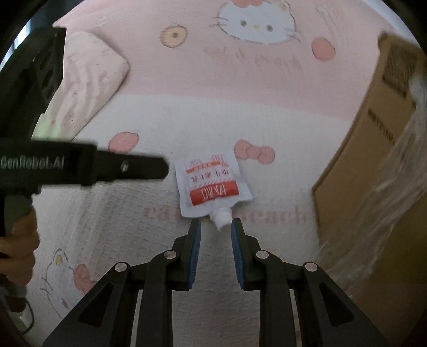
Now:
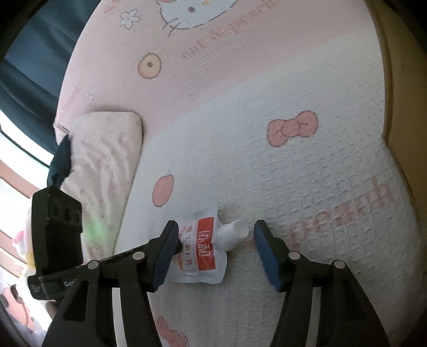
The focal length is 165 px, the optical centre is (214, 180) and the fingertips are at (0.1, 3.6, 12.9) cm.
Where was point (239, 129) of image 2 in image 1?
[213, 132]
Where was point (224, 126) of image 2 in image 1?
[203, 122]
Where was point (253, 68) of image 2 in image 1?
[247, 96]
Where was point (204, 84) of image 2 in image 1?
[203, 81]
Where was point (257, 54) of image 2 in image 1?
[256, 88]
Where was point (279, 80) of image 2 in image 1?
[260, 116]
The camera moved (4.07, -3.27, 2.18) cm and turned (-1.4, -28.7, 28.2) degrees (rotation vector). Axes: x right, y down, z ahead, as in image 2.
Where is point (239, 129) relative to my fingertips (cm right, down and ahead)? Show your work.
Same point in image 1: (213, 132)
Lens distortion: small
Corrected for the turn = (213, 132) rotated by (1.4, 28.7, -28.2) degrees = (271, 108)
Parallax in x = 271 - 239 = 32 px
Pixels from centre = 271 - 214 = 57 px
Depth = (focal length × move right - pixels from centre × move ahead) / parallax = (165 × 4.07 - 57 × 2.18) / 32 = (671.55 - 124.26) / 32 = 547.29 / 32 = 17.1 cm
Right of the camera ≈ 2.8 cm
Down from the camera ≈ -5.5 cm
Offset = (right, down, depth) - fingertips = (2.8, -5.5, 17.1) - (0.1, 3.6, 12.9) = (2.7, -9.1, 4.2) cm
Would the fingertips close on that exact spot? no
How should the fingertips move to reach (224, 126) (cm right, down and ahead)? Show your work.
Same point in image 1: (203, 122)
Lens distortion: small
Corrected for the turn = (203, 122) rotated by (1.4, 28.7, -28.2) degrees = (256, 106)
Parallax in x = 256 - 224 = 32 px
Pixels from centre = 256 - 214 = 42 px
Depth = (focal length × move right - pixels from centre × move ahead) / parallax = (165 × 4.07 - 42 × 2.18) / 32 = (671.55 - 91.56) / 32 = 579.99 / 32 = 18.1 cm
Right of the camera ≈ 1.2 cm
Down from the camera ≈ -6.2 cm
Offset = (right, down, depth) - fingertips = (1.2, -6.2, 18.1) - (0.1, 3.6, 12.9) = (1.1, -9.8, 5.2) cm
Would the fingertips close on that exact spot? no
